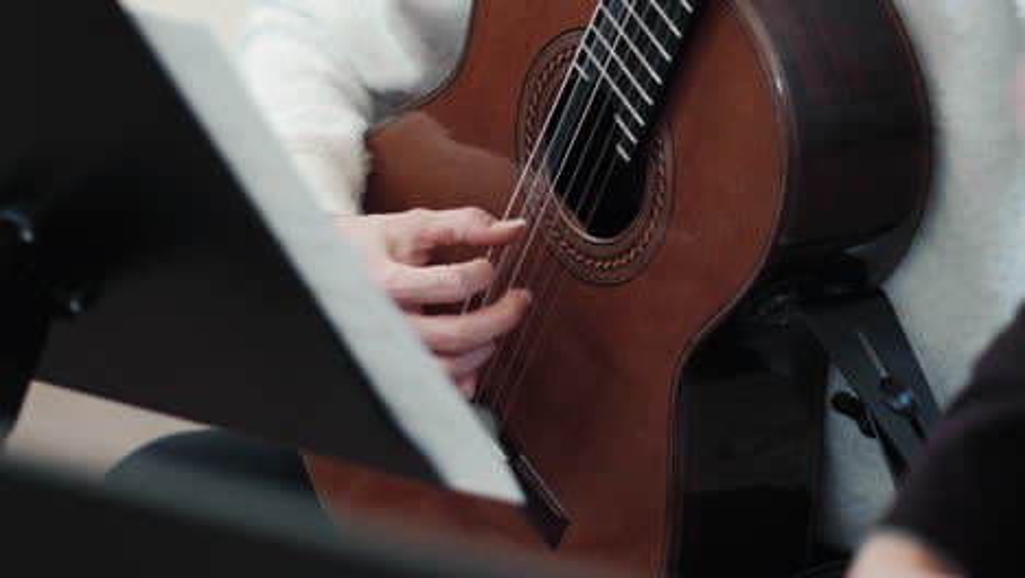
the guitar soundhole at (592,171) long side	5.6 inches
camera depth of the guitar soundhole at (592,171)	41.8 inches
straight-line distance the guitar bridge at (537,495) to the guitar soundhole at (592,171)	7.6 inches
